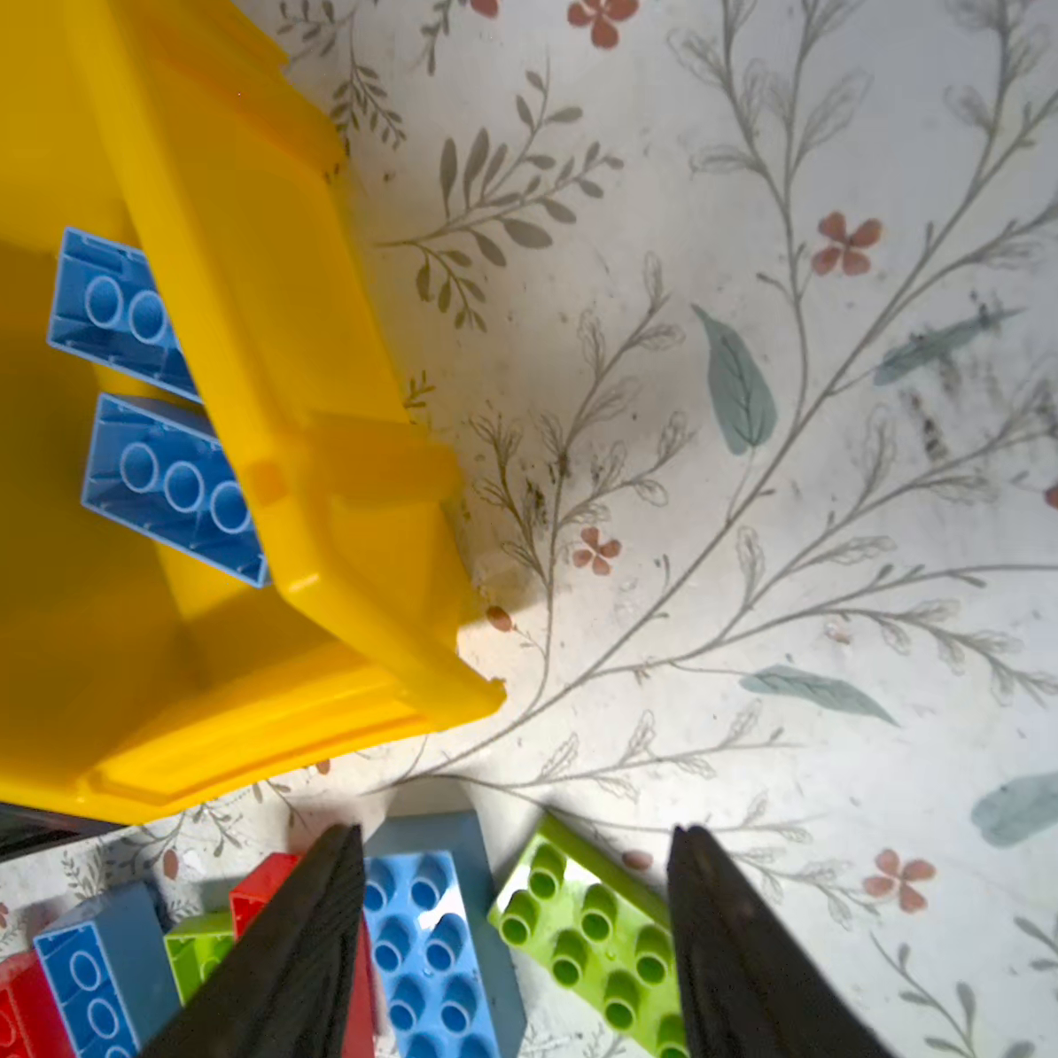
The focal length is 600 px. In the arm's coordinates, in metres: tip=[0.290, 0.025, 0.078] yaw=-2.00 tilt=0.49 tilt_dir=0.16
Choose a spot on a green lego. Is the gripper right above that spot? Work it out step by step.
Green lego: pixel (574, 914)
Going straight down, the gripper lands at: (600, 706)
Offset right in the image ≈ -0.005 m
Offset up in the image ≈ -0.052 m
Image right, in the arm's axes = (cos(yaw), sin(yaw)) = (cos(-2.00), sin(-2.00)) = (-0.416, -0.909)
Image up, in the arm's axes = (-sin(yaw), cos(yaw)) = (0.909, -0.416)
Move = offset right × image right + offset up × image up = -0.005 × (-0.416, -0.909) + (-0.052) × (0.909, -0.416) = (-0.045, 0.026) m
New position = tip + move = (0.290, 0.025) + (-0.045, 0.026) = (0.245, 0.051) m
Distance to move = √((-0.045)² + 0.026²) = 0.052 m
Lined up (within 0.02 m)? 0.052 ≥ 0.02, so no
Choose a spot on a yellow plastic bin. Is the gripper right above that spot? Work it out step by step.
Yellow plastic bin: pixel (60, 670)
Going straight down, the gripper lands at: (600, 706)
Offset right in the image ≈ -0.142 m
Offset up in the image ≈ 0.008 m
Image right, in the arm's axes = (cos(yaw), sin(yaw)) = (cos(-2.00), sin(-2.00)) = (-0.416, -0.909)
Image up, in the arm's axes = (-sin(yaw), cos(yaw)) = (0.909, -0.416)
Move = offset right × image right + offset up × image up = -0.142 × (-0.416, -0.909) + 0.008 × (0.909, -0.416) = (0.066, 0.126) m
New position = tip + move = (0.290, 0.025) + (0.066, 0.126) = (0.356, 0.151) m
Distance to move = √(0.066² + 0.126²) = 0.142 m
Lined up (within 0.02 m)? 0.142 ≥ 0.02, so no
